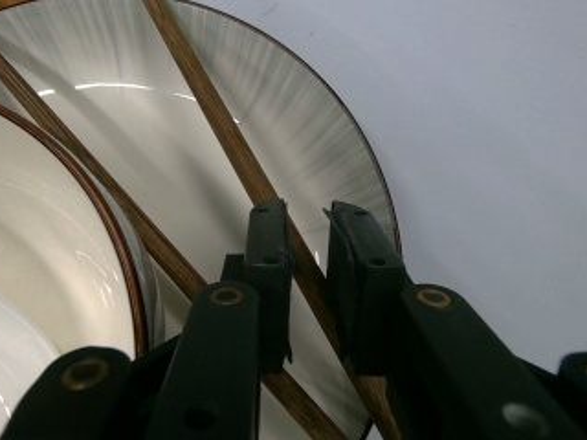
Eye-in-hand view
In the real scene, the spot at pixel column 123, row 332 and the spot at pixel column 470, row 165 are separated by 0.139 metres, point to point.
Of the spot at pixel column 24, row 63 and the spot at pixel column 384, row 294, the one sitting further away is the spot at pixel column 24, row 63.
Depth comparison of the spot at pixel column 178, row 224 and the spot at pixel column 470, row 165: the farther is the spot at pixel column 470, row 165.
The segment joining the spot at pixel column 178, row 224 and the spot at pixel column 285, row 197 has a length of 0.038 metres.
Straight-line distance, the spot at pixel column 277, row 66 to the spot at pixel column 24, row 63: 0.086 metres.
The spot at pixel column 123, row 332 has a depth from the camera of 0.118 metres.
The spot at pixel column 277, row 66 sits 0.131 metres from the camera.
